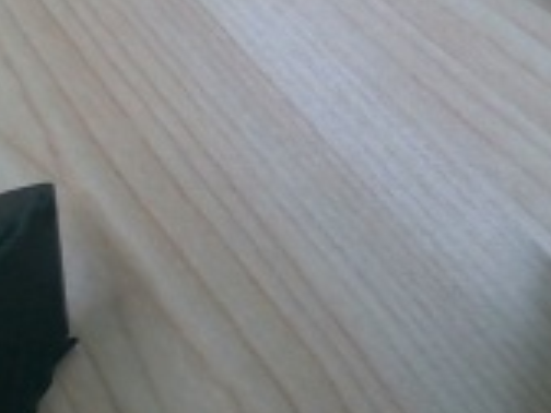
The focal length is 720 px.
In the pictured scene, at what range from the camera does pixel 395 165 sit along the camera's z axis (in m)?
0.113

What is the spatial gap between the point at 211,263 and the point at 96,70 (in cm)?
4.1

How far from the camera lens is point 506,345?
102mm

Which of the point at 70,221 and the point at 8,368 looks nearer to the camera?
the point at 8,368

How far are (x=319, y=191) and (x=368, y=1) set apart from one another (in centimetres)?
3.9

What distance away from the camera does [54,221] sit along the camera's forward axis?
8.6cm

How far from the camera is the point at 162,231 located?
4.29 inches

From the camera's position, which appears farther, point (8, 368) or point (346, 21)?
point (346, 21)

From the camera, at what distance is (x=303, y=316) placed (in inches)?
4.08

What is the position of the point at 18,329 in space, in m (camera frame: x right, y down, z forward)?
(-0.027, 0.013, 0.075)

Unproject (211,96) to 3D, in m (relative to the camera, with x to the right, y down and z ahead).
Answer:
(-0.011, -0.018, 0.119)

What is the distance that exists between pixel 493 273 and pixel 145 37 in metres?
0.070

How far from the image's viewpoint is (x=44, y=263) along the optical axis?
3.25 inches

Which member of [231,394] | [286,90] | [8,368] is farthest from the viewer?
[286,90]

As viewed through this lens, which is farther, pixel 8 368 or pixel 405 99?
pixel 405 99

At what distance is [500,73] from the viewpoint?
12.1cm

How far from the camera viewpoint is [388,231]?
0.109 m

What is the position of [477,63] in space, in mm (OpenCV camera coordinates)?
(35, -25, 122)

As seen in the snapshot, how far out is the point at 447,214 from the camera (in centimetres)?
11.0

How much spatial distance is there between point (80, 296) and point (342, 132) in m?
0.048

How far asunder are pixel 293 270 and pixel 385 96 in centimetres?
3.4

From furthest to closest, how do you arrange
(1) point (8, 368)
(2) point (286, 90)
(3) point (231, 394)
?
(2) point (286, 90)
(3) point (231, 394)
(1) point (8, 368)

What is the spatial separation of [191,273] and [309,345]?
0.066ft
